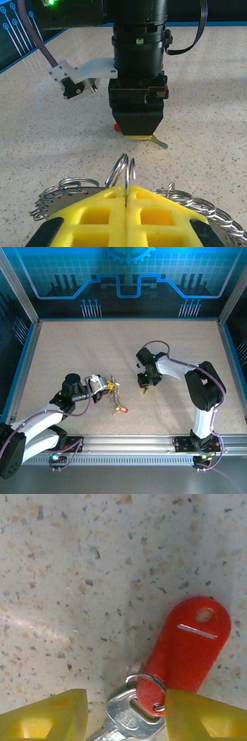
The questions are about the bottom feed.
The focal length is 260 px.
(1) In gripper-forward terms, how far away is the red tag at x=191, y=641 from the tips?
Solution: 0.5 cm
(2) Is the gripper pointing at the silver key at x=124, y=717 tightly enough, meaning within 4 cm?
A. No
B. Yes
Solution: B.
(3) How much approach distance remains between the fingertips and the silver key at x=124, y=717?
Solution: 0.7 cm
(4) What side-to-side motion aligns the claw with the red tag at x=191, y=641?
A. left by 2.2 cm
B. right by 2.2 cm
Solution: B.
